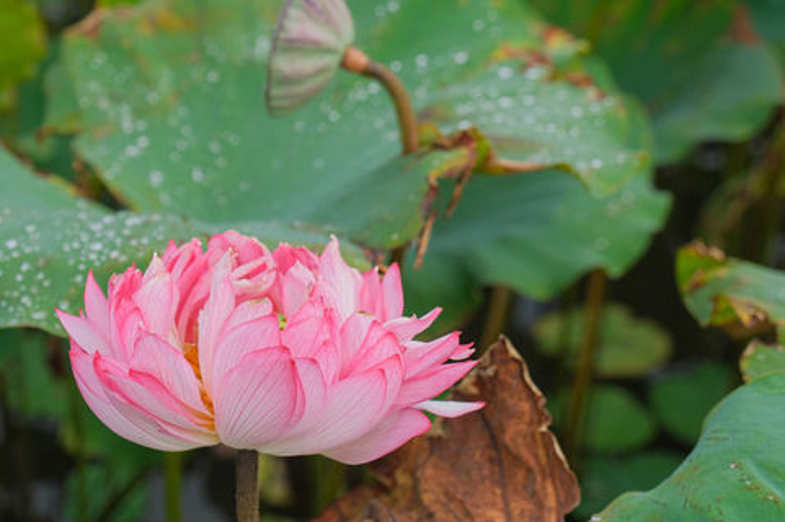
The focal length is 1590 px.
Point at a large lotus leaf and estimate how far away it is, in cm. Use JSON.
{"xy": [351, 132], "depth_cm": 102.6}
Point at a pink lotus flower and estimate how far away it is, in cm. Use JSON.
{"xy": [260, 353], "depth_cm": 62.4}
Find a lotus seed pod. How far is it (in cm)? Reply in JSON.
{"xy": [306, 43], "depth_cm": 83.1}
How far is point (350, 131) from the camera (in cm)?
102.7
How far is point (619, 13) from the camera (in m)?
1.425
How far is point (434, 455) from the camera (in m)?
0.772
